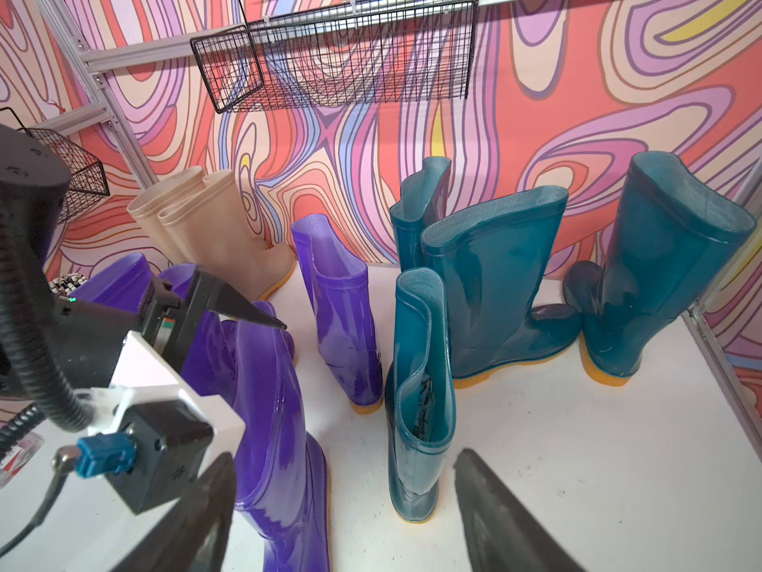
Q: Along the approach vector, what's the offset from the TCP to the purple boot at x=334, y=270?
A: 25 centimeters.
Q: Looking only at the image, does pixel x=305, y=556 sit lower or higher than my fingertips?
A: Lower.
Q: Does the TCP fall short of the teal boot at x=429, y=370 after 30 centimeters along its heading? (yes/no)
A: No.
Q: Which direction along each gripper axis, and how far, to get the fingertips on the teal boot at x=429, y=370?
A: 6 centimeters right, 8 centimeters down, 14 centimeters forward.
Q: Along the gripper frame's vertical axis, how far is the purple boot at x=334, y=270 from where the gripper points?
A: 5 centimeters down.
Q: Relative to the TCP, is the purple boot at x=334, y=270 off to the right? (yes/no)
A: No.
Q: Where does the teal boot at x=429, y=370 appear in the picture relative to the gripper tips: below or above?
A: Above.
